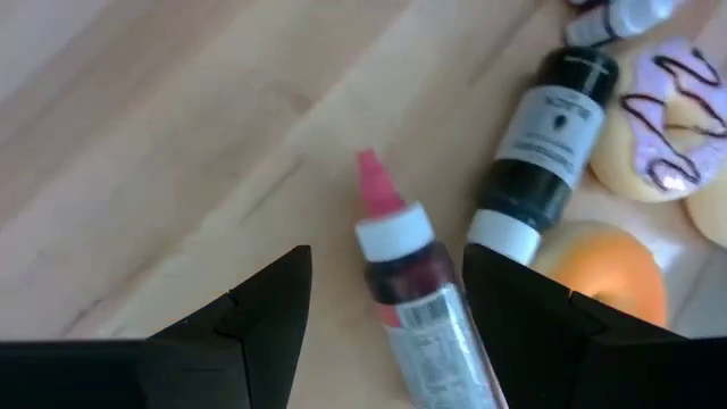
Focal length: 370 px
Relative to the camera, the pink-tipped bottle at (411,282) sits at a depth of 130mm.
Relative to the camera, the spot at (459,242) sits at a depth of 171mm.
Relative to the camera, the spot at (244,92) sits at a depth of 141mm.
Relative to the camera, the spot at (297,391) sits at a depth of 149mm.
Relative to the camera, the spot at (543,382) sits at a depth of 69mm.
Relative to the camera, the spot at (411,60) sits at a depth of 162mm.
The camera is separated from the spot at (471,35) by 171mm.
